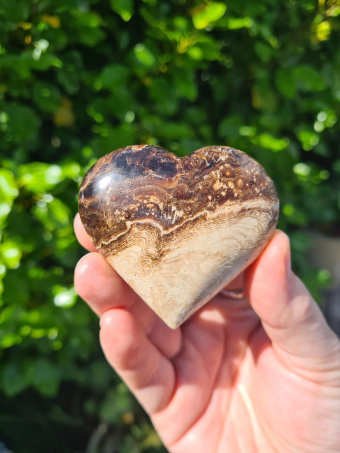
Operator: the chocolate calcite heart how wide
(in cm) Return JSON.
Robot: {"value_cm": 7.6}
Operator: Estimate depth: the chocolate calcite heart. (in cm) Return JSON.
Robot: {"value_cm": 21.2}
